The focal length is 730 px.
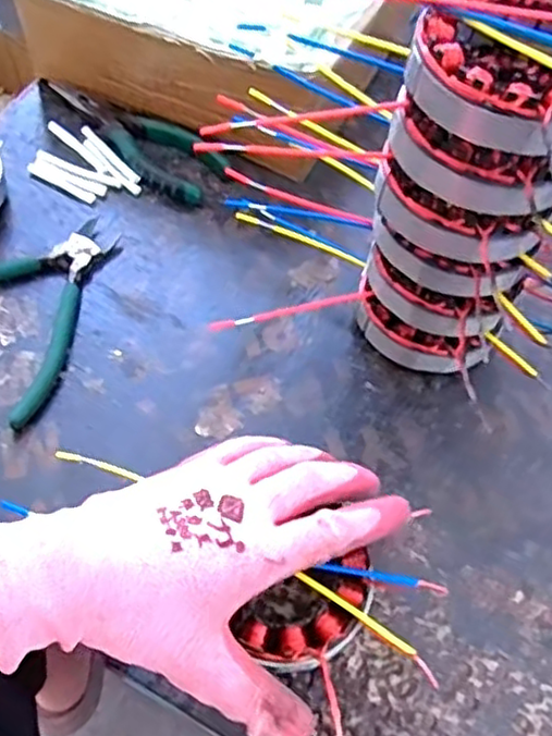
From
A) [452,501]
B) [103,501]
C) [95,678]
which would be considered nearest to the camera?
[103,501]

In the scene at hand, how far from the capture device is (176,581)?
283 mm

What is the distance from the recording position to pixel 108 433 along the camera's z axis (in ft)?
1.327

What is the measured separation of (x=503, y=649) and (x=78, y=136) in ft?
1.399

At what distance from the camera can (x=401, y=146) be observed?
0.339 meters

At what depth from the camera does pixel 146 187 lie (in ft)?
1.643

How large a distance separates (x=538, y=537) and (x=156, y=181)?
0.329 m

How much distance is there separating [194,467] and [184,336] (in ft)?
0.440

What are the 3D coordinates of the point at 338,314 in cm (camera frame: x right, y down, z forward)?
(3.9, -3.4, 46.7)

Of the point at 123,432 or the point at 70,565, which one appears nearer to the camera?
the point at 70,565

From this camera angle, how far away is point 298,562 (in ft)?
1.012

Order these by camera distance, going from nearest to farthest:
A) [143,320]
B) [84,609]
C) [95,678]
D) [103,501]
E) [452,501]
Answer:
[84,609] < [103,501] < [452,501] < [143,320] < [95,678]

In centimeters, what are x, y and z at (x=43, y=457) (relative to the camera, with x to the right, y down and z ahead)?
(-12.8, 4.9, 39.1)

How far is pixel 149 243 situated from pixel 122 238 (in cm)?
1.8

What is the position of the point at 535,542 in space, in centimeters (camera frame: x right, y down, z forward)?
(13.6, 9.2, 39.4)

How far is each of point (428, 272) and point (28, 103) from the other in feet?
1.139

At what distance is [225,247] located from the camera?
1.591 ft

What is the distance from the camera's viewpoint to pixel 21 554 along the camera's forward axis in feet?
0.885

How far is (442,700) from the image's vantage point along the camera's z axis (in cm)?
34.7

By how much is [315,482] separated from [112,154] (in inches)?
11.88

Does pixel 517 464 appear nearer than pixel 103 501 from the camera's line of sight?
No

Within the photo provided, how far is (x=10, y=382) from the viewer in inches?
16.34

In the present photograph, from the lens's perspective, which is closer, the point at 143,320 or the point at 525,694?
the point at 525,694
